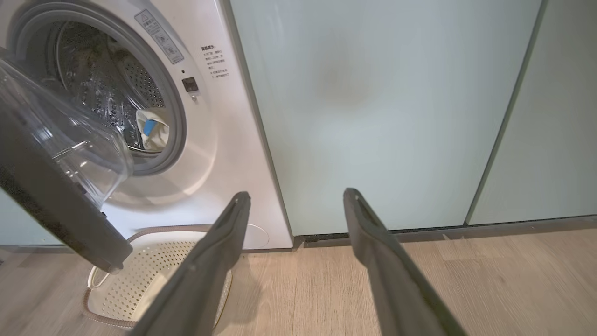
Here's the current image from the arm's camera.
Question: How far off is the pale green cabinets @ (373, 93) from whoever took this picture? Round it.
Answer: 14in

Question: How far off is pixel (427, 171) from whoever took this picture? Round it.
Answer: 18in

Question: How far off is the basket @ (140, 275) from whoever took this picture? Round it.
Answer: 24in

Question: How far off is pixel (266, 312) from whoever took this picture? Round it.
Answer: 21in

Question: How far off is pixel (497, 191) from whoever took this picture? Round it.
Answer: 18in

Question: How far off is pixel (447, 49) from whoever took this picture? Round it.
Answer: 13in

